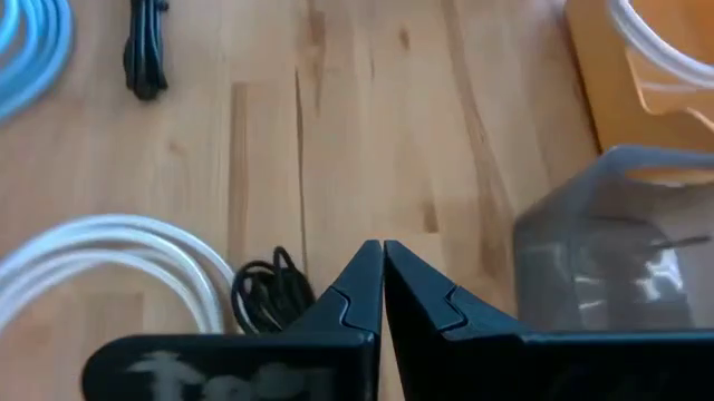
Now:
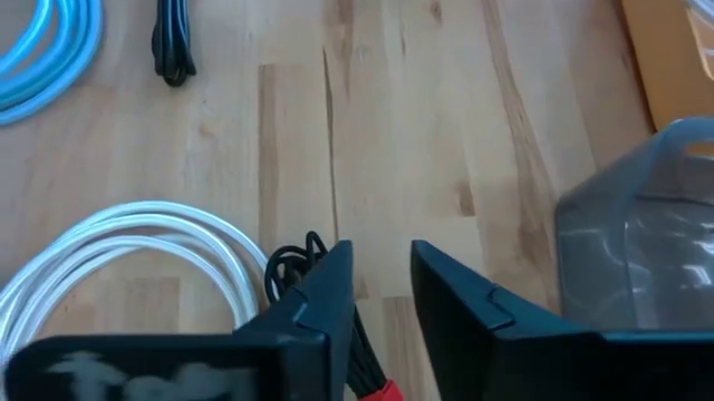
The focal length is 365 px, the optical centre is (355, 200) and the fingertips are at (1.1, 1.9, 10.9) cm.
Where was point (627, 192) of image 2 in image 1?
[577, 210]
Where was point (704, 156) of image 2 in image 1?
[642, 180]
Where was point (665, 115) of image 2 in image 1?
[611, 141]
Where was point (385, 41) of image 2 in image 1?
[355, 65]
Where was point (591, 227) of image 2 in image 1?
[546, 244]
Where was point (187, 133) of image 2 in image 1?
[157, 147]
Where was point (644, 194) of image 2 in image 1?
[592, 213]
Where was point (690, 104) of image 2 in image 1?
[630, 132]
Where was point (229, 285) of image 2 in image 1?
[194, 300]
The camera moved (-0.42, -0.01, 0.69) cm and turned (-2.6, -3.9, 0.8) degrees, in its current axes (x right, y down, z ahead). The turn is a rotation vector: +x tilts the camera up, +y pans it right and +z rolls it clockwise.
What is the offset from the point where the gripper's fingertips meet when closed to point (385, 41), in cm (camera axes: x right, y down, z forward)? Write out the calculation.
Same point in image 1: (355, 65)
Lens distortion: small
With the camera's turn undone = (355, 65) rotated by (2.6, 3.9, -0.8) degrees = (378, 45)
Shift in x = 378 - 385 = -7 px, too small to triangulate
Depth by eye ≈ 25.5 cm
Right of the camera = (x - centre x) · depth / focal length = (385 - 355) · 25.5 / 365 = 2.1 cm
Down from the camera = (y - centre y) · depth / focal length = (41 - 200) · 25.5 / 365 = -11.1 cm
From the fingertips = (right, down, depth) - fingertips = (2.1, -11.1, 25.5) - (1.1, 1.9, 10.9) = (1.0, -13.0, 14.6) cm
If I closed now, would that point be between the fingertips? no
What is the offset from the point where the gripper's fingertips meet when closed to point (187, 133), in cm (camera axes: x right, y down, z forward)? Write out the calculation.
Same point in image 1: (157, 147)
Lens distortion: small
With the camera's turn undone = (157, 147) rotated by (2.6, 3.9, -0.8) degrees = (186, 135)
Shift in y = 135 - 133 = 2 px, too small to triangulate
Depth by eye ≈ 22.5 cm
Right of the camera = (x - centre x) · depth / focal length = (187 - 355) · 22.5 / 365 = -10.4 cm
Down from the camera = (y - centre y) · depth / focal length = (133 - 200) · 22.5 / 365 = -4.1 cm
From the fingertips = (right, down, depth) - fingertips = (-10.4, -4.1, 22.5) - (1.1, 1.9, 10.9) = (-11.5, -6.0, 11.6) cm
If I closed now, would that point be between the fingertips? no
